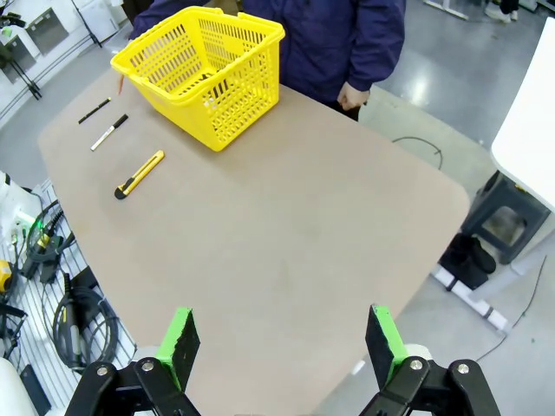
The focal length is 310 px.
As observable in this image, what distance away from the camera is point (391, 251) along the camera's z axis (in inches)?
18.88

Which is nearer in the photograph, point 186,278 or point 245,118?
point 186,278

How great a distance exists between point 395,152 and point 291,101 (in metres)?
0.259

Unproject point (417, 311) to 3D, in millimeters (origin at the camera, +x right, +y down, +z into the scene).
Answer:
(608, 412, 1246)

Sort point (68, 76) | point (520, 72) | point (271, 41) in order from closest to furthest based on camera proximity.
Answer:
point (271, 41), point (520, 72), point (68, 76)

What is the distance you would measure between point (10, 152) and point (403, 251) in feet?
12.728

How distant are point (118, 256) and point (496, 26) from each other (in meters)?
3.556

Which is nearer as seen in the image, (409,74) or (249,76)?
(249,76)

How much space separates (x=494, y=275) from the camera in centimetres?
121.6

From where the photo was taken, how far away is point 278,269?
501 millimetres

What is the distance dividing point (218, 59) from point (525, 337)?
65.12 inches

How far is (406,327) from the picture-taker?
122.5 cm

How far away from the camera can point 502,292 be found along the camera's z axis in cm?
118.6

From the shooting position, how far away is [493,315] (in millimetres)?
1101

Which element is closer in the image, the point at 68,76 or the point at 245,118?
the point at 245,118

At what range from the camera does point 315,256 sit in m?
0.500

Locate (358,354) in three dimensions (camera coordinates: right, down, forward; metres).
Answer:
(0.116, 0.198, 0.418)

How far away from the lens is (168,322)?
489 millimetres

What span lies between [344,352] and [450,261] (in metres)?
1.078

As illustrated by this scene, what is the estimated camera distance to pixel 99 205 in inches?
25.29

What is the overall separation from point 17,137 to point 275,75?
3.697m

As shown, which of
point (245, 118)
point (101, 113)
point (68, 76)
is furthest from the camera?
point (68, 76)

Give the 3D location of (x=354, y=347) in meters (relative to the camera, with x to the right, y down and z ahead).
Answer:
(0.111, 0.189, 0.424)
